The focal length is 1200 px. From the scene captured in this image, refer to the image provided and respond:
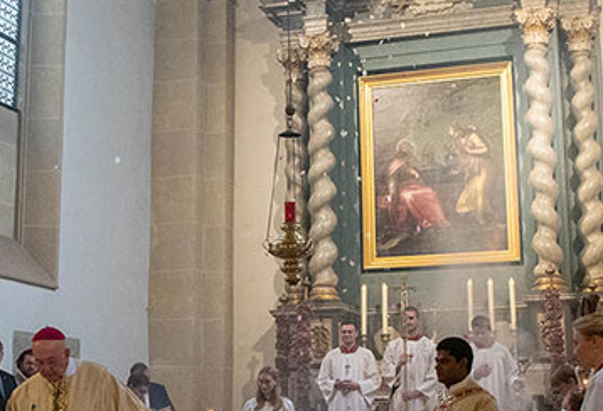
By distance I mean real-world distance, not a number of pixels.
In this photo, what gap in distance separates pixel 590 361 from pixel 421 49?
7.52m

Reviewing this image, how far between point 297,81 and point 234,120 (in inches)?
37.1

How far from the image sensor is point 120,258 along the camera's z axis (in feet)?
40.2

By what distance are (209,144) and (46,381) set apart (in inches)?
314

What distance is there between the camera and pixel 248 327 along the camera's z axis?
12.9m

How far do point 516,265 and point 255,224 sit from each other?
9.46 ft

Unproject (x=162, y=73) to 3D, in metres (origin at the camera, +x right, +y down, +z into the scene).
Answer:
(-1.55, -1.47, 13.30)

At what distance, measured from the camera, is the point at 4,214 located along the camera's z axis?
10.9m

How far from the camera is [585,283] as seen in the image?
38.3 feet

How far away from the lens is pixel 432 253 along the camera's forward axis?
40.3 feet

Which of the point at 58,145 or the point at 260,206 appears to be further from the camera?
the point at 260,206

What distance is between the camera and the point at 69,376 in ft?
17.6

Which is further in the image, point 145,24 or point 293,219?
point 145,24

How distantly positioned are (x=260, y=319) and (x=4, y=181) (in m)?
3.37

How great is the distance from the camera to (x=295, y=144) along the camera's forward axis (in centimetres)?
1281

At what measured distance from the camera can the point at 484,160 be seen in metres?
12.3

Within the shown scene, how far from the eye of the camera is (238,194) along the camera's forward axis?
43.4 feet

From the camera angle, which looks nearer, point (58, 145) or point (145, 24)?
point (58, 145)

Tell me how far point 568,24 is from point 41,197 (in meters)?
5.45

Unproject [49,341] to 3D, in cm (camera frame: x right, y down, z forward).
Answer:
(-107, 58, 507)

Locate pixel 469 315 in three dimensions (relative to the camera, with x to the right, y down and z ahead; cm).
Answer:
(162, 107, 1171)
